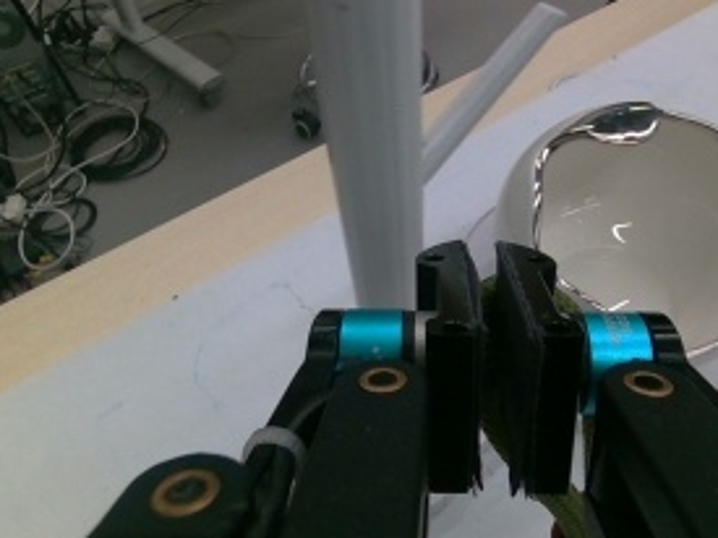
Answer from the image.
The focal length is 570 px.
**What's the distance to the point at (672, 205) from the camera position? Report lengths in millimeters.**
It's roughly 280 millimeters from the lens.

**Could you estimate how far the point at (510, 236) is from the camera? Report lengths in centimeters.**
The depth is 25.2 centimeters.

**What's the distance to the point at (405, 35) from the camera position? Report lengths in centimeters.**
About 9.8 centimeters from the camera.

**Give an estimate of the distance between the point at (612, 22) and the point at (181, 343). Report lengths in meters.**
Straight line: 0.477 meters.

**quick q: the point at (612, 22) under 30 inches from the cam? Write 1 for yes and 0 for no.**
1

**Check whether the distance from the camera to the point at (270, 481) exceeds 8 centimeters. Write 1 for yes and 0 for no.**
0

